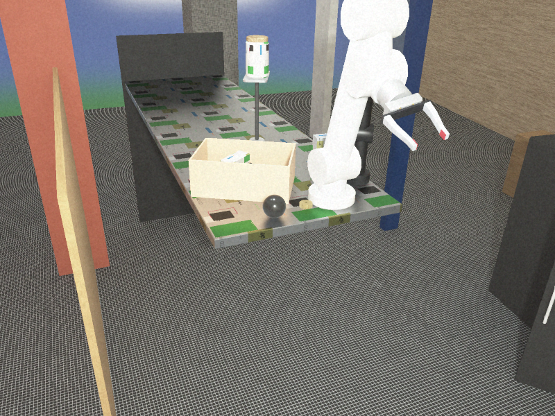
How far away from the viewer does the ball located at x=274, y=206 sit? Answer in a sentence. From where the picture was taken, the ball located at x=274, y=206 is about 133 centimeters away.
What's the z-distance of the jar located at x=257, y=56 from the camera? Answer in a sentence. In camera coordinates, the jar located at x=257, y=56 has a depth of 172 centimeters.
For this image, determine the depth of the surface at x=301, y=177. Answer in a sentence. Seen from the camera, the surface at x=301, y=177 lies at a depth of 163 centimeters.
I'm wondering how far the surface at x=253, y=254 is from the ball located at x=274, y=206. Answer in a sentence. Going straight from the ball located at x=274, y=206 to the surface at x=253, y=254 covers 159 centimeters.
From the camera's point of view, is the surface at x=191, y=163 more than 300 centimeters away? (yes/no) No.
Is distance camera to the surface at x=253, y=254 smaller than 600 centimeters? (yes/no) Yes.
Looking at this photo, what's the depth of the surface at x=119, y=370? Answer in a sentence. The image puts the surface at x=119, y=370 at a depth of 207 centimeters.
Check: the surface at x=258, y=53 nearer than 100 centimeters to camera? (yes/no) No.
